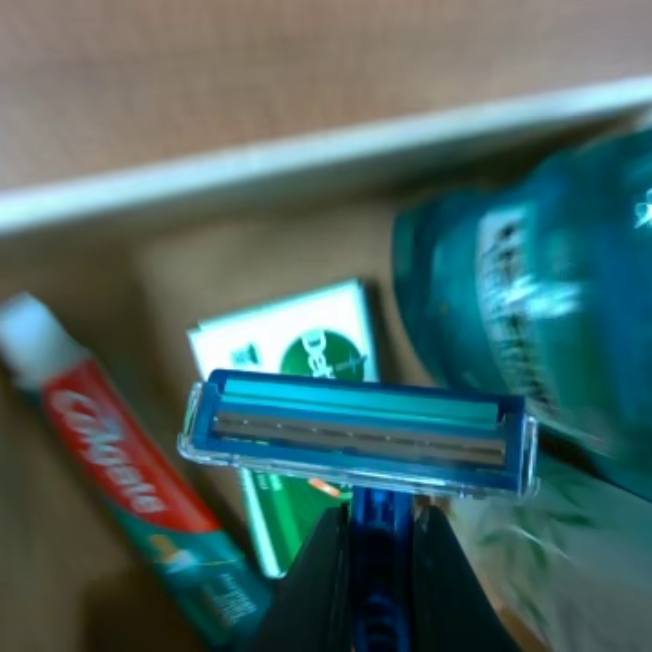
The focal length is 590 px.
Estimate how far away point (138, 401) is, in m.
0.20
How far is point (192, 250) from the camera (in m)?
0.21
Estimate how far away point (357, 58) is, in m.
0.22
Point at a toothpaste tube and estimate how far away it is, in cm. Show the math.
Location: (165, 518)
Opposite edges: (100, 488), (156, 447)
Span in pixels = sqrt((156 - 100)^2 + (488 - 447)^2) = 69 px
True span ≈ 2.1 cm
Depth = focal length * true span / span in pixels = 590 * 2.1 / 69 = 18.0 cm
